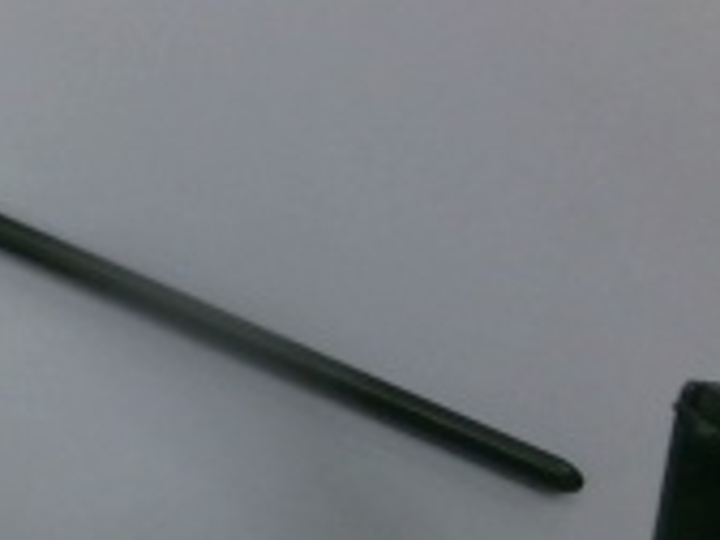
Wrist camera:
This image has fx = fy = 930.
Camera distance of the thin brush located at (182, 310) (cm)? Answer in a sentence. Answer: The depth at the thin brush located at (182, 310) is 16.3 cm.
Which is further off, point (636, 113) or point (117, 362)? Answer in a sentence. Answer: Out of point (636, 113) and point (117, 362), the one further from the camera is point (636, 113).
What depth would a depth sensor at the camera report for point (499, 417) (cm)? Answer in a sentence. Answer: Along the camera's viewing axis, point (499, 417) is 17.1 cm out.
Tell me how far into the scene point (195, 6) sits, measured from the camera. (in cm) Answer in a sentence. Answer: From the look of it, point (195, 6) is 17.8 cm from the camera.
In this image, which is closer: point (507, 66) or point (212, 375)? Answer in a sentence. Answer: In the depth comparison of point (507, 66) and point (212, 375), the closer one is point (212, 375).
